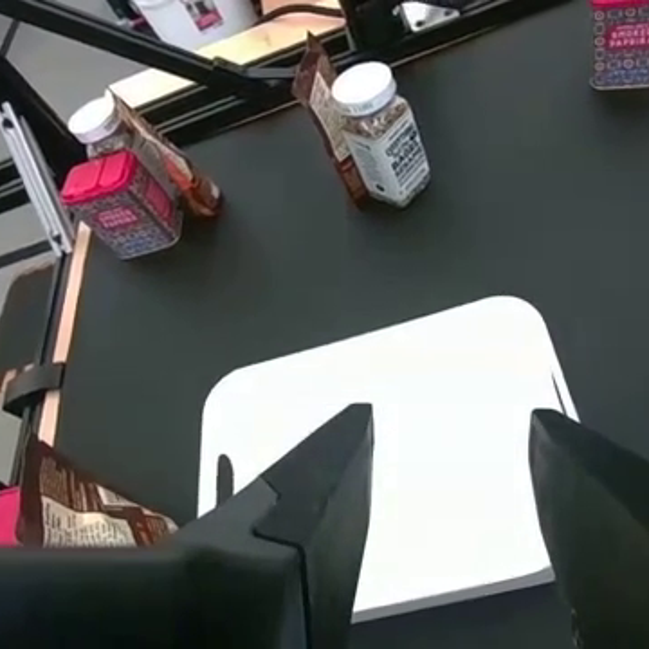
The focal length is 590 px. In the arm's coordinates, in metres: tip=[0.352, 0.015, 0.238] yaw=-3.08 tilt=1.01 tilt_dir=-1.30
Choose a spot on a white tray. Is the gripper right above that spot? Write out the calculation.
White tray: at (399, 433)
Where the gripper would land: (573, 625)
Error right in the picture: about -0.067 m
Error up in the picture: about 0.081 m
Picture right, in the arm's axes = (cos(yaw), sin(yaw)) = (cos(-3.08), sin(-3.08)) = (-0.998, -0.062)
Picture up, in the arm's axes = (-sin(yaw), cos(yaw)) = (0.062, -0.998)
Move = error right * picture right + error up * picture up = -0.067 * (-0.998, -0.062) + 0.081 * (0.062, -0.998) = (0.072, -0.077) m
Target = tip + move = (0.352, 0.015) + (0.072, -0.077) = (0.424, -0.062) m
Distance to move = sqrt(0.072^2 + (-0.077)^2) = 0.105 m
Lined up (within 0.02 m)? 0.105 >= 0.02, so no
